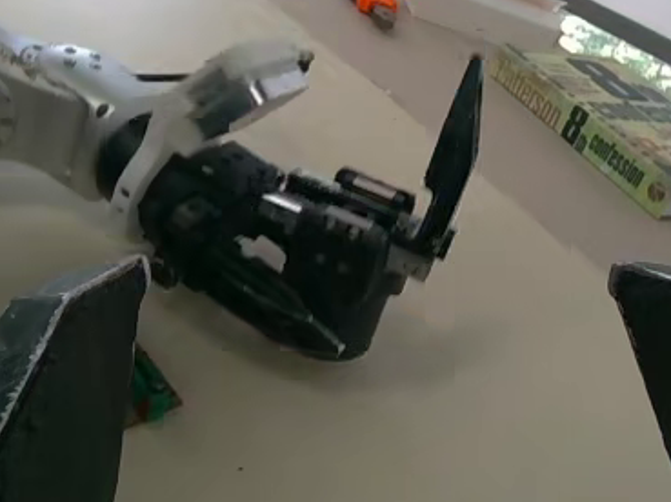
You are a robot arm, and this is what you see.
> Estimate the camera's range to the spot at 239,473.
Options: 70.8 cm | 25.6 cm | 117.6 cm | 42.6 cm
25.6 cm
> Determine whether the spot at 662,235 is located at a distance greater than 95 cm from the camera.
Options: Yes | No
No
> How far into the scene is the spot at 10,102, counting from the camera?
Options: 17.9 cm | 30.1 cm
30.1 cm
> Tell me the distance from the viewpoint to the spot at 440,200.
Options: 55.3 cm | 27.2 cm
27.2 cm
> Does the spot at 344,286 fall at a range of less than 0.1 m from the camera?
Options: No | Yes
No
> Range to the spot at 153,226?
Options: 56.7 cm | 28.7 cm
28.7 cm
